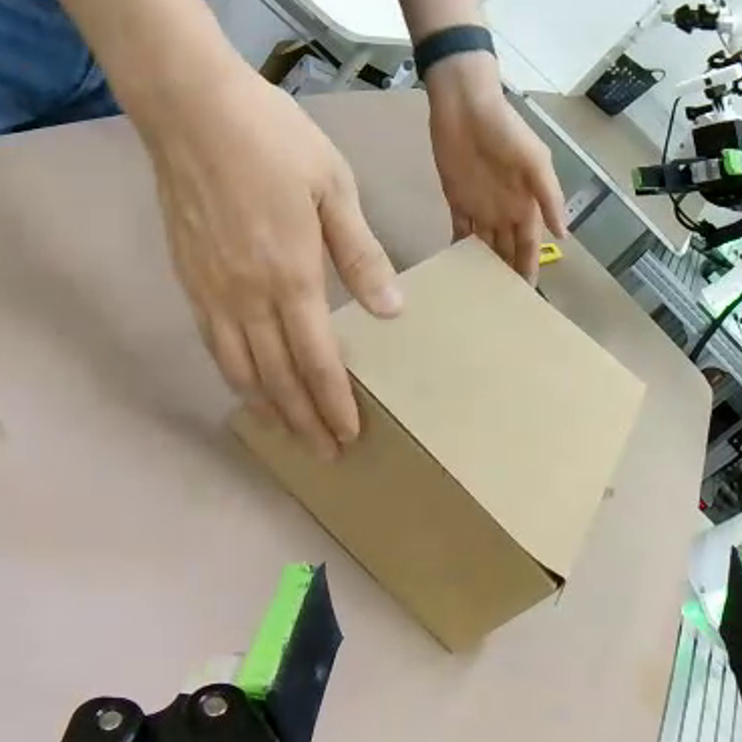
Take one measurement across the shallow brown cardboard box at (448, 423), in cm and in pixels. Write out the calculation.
Real size ≈ 18.0 cm
Edge pixels: (336, 312), (577, 549)
Size in pixels = √((577 − 336)² + (549 − 312)²) = 338 px
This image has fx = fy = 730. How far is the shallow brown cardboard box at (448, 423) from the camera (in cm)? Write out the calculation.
Depth = focal length × real size / size in pixels = 730 × 18.0 / 338 = 38.9 cm
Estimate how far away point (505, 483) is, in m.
0.38
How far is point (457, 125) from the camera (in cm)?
54.3
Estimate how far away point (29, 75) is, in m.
0.49
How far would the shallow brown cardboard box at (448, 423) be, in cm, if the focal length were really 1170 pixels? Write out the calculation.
Depth = focal length × real size / size in pixels = 1170 × 18.0 / 338 = 62.3 cm
